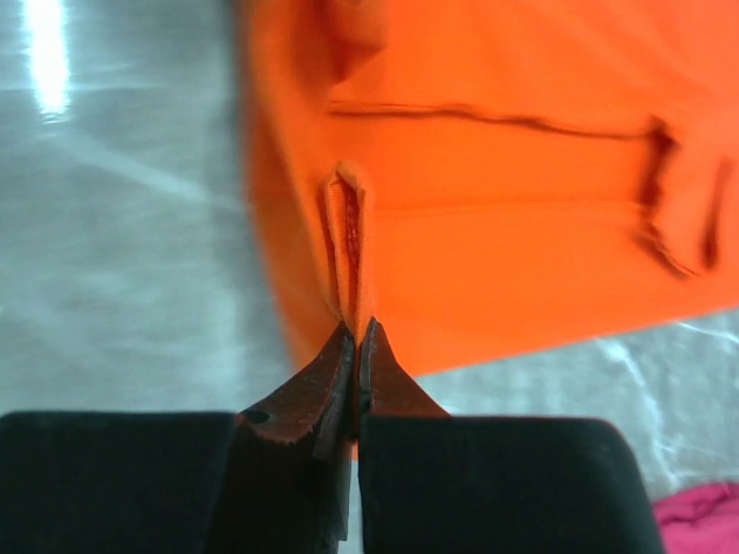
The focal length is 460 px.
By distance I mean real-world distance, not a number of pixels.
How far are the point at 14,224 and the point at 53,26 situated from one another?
0.269 ft

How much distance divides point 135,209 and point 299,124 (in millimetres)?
82

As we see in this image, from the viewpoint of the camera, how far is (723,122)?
29.6 centimetres

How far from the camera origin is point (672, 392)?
13.64 inches

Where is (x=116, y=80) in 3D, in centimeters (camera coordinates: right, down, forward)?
(-10.8, -8.4, 19.6)

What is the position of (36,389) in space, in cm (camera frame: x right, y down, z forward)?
(-14.8, 5.0, 20.5)

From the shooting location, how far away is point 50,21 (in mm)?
185

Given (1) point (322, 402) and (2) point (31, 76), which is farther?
(2) point (31, 76)

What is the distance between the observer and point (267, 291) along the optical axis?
23.1cm

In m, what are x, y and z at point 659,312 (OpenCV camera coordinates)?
(0.202, 0.024, 0.315)

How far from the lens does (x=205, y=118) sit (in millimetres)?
209

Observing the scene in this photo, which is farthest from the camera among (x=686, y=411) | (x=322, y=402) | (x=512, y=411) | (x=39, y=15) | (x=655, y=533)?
(x=686, y=411)

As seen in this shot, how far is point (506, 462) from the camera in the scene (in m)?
0.032

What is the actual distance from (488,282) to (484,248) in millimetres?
20

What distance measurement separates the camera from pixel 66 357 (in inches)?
8.14

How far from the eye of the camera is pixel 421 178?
0.244 meters

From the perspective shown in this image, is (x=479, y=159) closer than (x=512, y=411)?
Yes

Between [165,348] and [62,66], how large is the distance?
128 millimetres

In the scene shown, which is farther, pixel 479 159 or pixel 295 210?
pixel 479 159

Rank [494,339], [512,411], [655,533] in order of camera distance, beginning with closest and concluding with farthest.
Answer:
[655,533], [494,339], [512,411]

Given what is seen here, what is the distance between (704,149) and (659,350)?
0.143m

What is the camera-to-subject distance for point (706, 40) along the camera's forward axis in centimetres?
28.9

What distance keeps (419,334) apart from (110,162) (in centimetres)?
17.3
